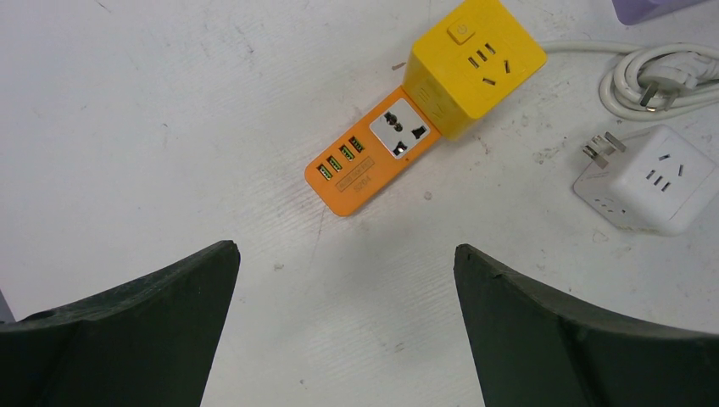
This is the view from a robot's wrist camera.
(1) How far away from the fingertips is the yellow cube adapter at (475, 64)? No need to be exact.
Solution: 14 cm
(2) What side-to-side motion aligns the claw with the plug at (653, 80)? No need to be exact.
Solution: right by 22 cm
(3) How much do the fingers need to go left or right to get in line with the orange power strip at (365, 162)? No need to be exact.
Solution: right by 1 cm
(4) Quick check: fingertips to the plug at (653, 80), along the approach axis, how far? No need to be exact.
Solution: 17 cm
(5) Distance of the orange power strip at (365, 162) from the lens? No need to be exact.
Solution: 27 cm
